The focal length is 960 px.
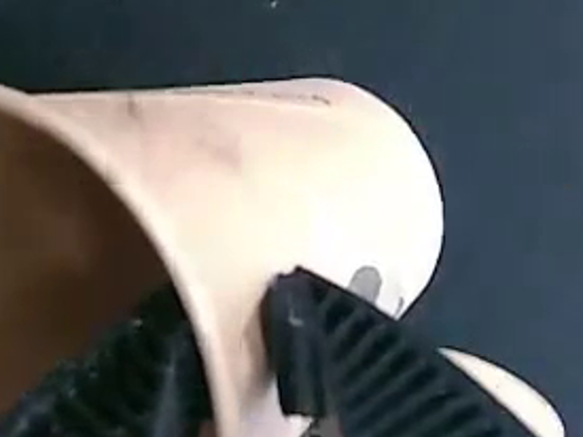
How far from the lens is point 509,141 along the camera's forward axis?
31.9 cm

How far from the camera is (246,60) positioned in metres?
0.21

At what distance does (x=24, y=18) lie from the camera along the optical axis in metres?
0.17

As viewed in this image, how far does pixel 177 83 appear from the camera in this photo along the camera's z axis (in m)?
0.20

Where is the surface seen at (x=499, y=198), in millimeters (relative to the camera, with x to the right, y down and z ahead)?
(69, -7, 319)

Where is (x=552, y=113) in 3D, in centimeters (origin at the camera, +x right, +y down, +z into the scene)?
(9.4, -3.8, 34.1)

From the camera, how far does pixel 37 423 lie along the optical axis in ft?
0.33

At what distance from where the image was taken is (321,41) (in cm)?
23.1

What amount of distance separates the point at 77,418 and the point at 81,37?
9.2 cm

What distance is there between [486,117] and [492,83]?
11mm

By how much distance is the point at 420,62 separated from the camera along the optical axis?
0.883 ft

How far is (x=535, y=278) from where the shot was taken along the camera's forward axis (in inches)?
13.83

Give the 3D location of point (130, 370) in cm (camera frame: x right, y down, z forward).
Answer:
(-1.8, 1.7, 11.2)

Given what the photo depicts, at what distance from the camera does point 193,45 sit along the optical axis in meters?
0.20
